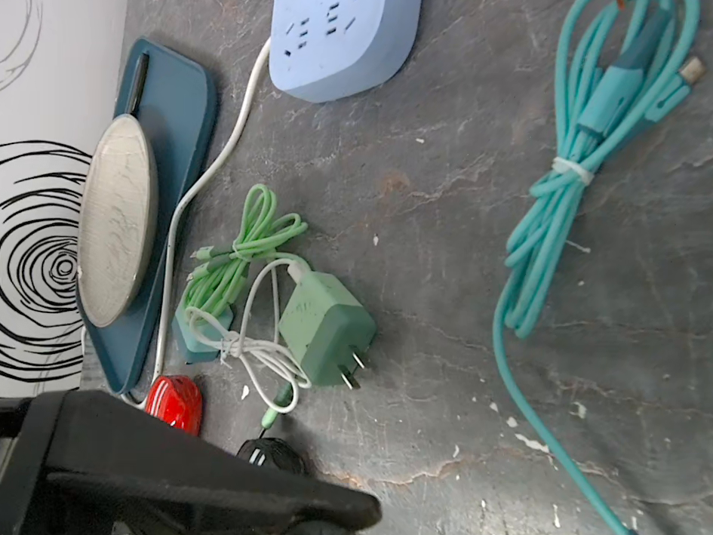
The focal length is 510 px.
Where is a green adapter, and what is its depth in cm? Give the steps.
Position in the image: (327, 326)
Edges: (281, 315), (368, 346)
Size in pixels = √((368 − 281)² + (346 − 315)²) = 92 px
Actual size ≈ 5.1 cm
Depth = focal length × actual size / size in pixels = 510 × 5.1 / 92 = 28.3 cm
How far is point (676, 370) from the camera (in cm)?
16.6
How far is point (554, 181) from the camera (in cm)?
18.0
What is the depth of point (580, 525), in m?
0.18
